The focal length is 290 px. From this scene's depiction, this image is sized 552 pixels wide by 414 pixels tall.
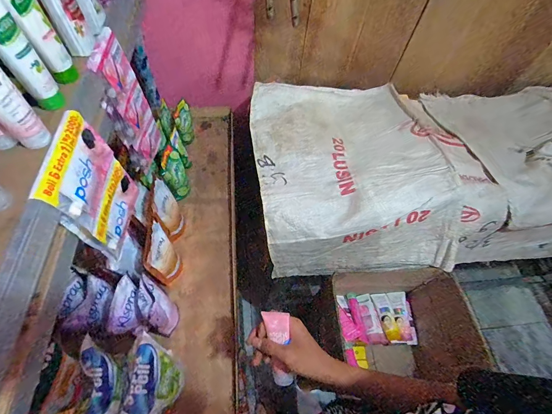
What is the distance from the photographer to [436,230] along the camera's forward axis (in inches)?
30.02

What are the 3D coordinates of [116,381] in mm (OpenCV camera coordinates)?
(-288, 315, 519)

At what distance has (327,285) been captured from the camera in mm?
822

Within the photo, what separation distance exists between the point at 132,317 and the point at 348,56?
106.4 cm

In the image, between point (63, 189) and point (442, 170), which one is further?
point (442, 170)

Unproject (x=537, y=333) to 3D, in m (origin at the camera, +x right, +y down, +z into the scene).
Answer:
(1.431, 0.691, 1.569)

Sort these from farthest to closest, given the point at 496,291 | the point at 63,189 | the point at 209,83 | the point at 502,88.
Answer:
the point at 496,291 → the point at 502,88 → the point at 209,83 → the point at 63,189

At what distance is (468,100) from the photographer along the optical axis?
1.088m

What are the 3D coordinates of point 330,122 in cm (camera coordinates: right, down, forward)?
(16.0, -24.9, 84.3)

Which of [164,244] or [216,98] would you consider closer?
[164,244]

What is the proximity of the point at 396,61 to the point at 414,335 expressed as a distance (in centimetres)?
99.6

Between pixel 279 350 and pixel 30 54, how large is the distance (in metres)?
0.566

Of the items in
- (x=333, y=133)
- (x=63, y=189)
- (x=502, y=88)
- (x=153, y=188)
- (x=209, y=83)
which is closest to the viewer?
(x=63, y=189)

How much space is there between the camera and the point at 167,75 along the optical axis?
0.930 m

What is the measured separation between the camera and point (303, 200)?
2.338 feet

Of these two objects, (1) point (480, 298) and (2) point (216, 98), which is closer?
(2) point (216, 98)

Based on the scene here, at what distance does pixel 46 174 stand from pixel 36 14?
27.9 centimetres

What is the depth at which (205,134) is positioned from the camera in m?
0.994

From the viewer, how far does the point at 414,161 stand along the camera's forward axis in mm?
781

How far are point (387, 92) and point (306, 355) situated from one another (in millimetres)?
840

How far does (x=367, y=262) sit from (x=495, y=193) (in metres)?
0.361

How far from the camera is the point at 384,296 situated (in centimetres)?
101.4

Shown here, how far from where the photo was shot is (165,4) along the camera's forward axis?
0.791m
